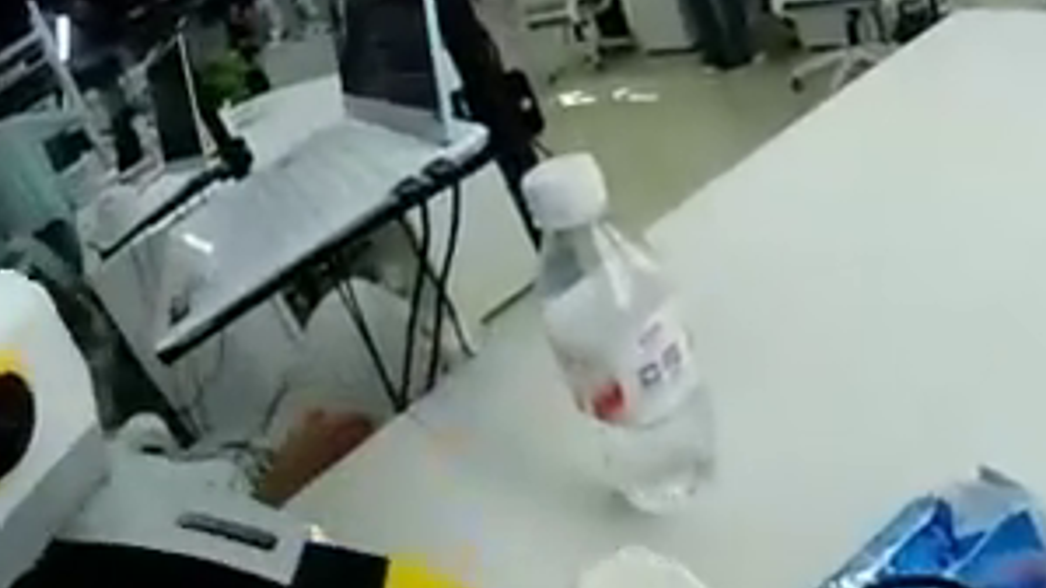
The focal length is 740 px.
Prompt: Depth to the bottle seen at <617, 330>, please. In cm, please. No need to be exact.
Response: 30 centimetres.

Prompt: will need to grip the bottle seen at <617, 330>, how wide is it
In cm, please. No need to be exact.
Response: 5 centimetres.

